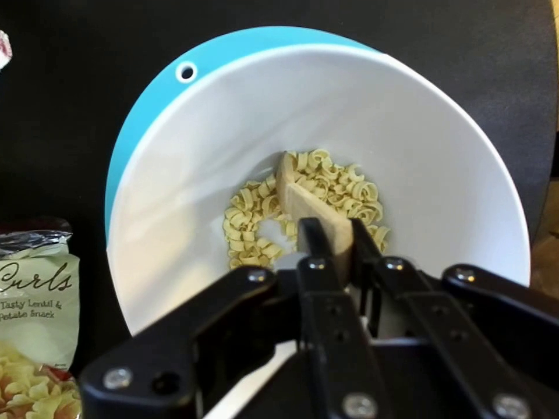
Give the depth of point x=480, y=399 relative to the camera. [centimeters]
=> 7.3 cm
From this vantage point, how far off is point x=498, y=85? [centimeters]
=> 45.1 cm
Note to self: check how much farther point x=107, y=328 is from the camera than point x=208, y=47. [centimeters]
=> 16.6 cm
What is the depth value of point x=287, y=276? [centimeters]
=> 13.1 cm
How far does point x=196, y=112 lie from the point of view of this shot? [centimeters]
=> 29.3 cm
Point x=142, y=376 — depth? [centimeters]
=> 8.3 cm
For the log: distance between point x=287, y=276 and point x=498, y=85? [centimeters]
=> 41.6 cm
